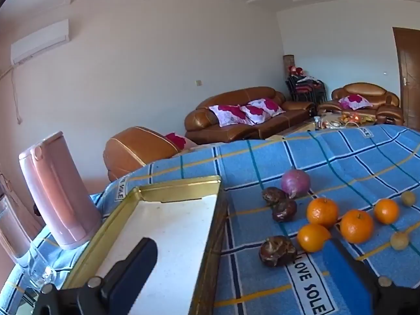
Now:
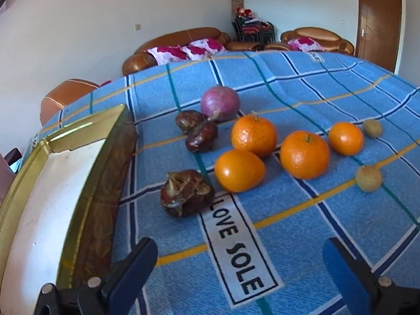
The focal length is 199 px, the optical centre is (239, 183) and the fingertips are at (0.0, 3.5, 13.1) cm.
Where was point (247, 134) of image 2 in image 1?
[319, 212]
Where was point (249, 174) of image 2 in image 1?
[320, 240]
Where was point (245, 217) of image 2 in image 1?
[316, 268]
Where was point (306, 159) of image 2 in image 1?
[357, 230]
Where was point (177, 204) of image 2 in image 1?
[274, 258]
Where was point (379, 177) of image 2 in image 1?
[406, 240]
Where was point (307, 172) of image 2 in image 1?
[357, 239]
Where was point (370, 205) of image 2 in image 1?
[399, 259]
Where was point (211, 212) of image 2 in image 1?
[293, 264]
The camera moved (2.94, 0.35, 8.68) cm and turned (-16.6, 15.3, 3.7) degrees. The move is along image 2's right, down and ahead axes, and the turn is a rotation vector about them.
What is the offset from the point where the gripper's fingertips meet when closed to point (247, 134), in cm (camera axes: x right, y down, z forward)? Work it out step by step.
Match in image 1: (319, 212)
Lens distortion: too large to triangulate
Depth ≈ 18.1 cm
Right of the camera ≈ 0.8 cm
Down from the camera ≈ -4.6 cm
Offset = (right, down, depth) - fingertips = (0.8, -4.6, 18.1) - (0.0, 3.5, 13.1) = (0.8, -8.1, 5.0) cm
Would closing now pinch that exact spot? no
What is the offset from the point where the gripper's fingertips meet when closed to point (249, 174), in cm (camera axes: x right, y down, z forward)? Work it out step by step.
Match in image 1: (320, 240)
Lens distortion: too large to triangulate
Depth ≈ 15.7 cm
Right of the camera = (x - centre x) * depth / focal length = (249 - 239) * 15.7 / 199 = 0.8 cm
Down from the camera = (y - centre y) * depth / focal length = (174 - 183) * 15.7 / 199 = -0.7 cm
Offset = (right, down, depth) - fingertips = (0.8, -0.7, 15.7) - (0.0, 3.5, 13.1) = (0.8, -4.2, 2.6) cm
Would closing now pinch that exact spot? no
